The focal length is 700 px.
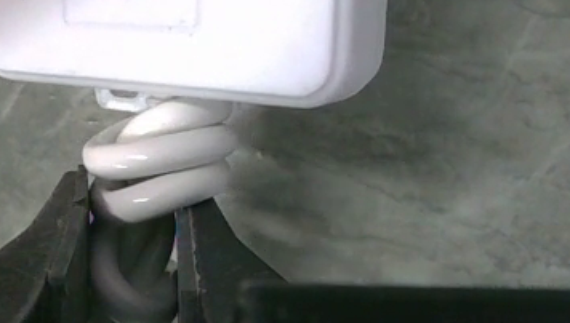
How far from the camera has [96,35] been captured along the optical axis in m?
0.122

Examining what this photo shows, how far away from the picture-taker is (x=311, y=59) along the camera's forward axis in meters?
0.110

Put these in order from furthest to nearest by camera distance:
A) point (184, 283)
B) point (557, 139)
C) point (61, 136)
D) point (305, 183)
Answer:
point (61, 136) > point (305, 183) > point (557, 139) > point (184, 283)

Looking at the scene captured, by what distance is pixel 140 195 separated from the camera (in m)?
0.123

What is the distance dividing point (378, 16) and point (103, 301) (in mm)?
69

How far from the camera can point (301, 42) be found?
4.33 inches

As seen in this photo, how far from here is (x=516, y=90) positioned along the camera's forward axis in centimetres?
14.9

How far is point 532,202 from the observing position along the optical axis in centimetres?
15.5

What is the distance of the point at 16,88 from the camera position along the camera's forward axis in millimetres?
196

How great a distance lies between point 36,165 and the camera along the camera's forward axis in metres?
0.201

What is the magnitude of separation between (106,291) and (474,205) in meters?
0.082

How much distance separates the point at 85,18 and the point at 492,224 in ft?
0.316

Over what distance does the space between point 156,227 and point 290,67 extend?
0.040m

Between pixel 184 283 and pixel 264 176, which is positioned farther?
pixel 264 176

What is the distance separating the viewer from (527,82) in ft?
0.486

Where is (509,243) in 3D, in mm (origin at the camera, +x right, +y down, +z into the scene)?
(47, 17, 159)

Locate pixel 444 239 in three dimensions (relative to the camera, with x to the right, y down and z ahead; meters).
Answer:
(0.034, 0.017, 0.164)

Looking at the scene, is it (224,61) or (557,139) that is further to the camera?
(557,139)

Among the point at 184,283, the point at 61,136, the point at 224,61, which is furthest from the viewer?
the point at 61,136

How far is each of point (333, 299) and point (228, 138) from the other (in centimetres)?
9.5

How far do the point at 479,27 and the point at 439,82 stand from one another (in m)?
0.014

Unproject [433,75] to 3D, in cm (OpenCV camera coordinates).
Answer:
(3.1, -1.9, 15.4)
